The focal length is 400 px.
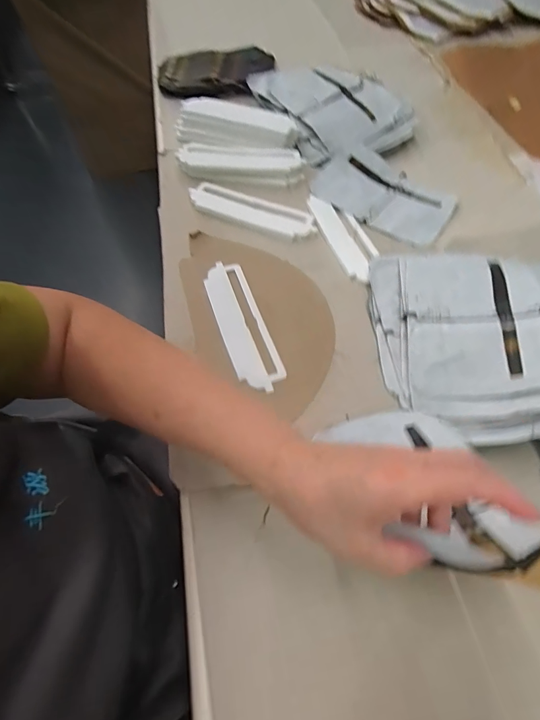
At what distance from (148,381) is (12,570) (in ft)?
0.45

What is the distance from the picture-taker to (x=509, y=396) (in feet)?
1.21

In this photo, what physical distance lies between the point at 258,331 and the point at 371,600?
283 mm

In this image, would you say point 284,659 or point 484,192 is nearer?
point 284,659

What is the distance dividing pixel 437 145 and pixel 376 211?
7.10 inches

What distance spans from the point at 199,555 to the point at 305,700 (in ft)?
0.43

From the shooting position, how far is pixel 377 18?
847 mm

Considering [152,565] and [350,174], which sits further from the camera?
[350,174]

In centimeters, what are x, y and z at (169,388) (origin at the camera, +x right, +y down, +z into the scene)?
(-7.3, 2.0, 29.0)

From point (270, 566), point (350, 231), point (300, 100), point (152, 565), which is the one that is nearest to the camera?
point (270, 566)

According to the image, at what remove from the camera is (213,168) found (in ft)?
1.92

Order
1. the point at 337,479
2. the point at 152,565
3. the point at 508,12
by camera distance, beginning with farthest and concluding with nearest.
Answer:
the point at 508,12, the point at 152,565, the point at 337,479

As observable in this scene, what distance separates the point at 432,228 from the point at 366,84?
279 mm

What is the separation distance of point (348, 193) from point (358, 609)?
494 mm

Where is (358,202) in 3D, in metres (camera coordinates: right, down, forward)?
(0.122, -0.217, 0.554)

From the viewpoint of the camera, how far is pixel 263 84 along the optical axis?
676mm

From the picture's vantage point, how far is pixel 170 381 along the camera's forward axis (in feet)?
0.97

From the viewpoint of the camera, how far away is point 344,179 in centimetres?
57.3

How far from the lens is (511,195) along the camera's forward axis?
1.896 ft

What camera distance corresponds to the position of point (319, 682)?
0.30m

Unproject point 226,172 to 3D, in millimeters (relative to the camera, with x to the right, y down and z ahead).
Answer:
(-64, -274, 589)

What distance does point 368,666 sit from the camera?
304 millimetres

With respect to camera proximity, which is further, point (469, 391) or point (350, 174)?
point (350, 174)
